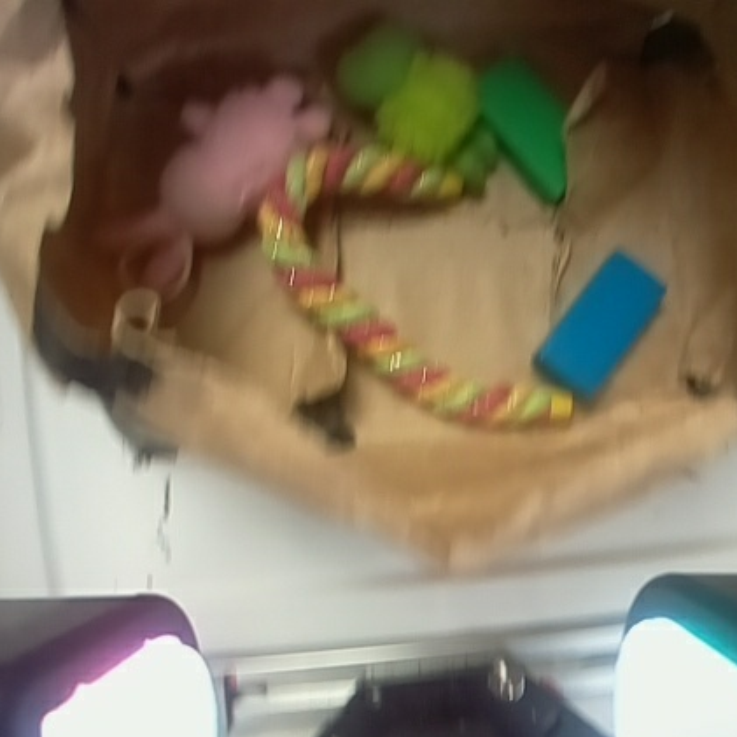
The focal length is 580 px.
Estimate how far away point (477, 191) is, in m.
0.27
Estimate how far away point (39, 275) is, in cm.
14.2
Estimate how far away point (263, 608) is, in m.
0.27
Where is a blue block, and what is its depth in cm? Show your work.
Position in the image: (599, 322)
Endpoints: (560, 382), (644, 268)
Size in the image = √((644 - 560)² + (382 - 268)²) = 142 px
Real size ≈ 6.5 cm
Distance = focal length × real size / size in the image = 580 × 6.5 / 142 = 26.5 cm
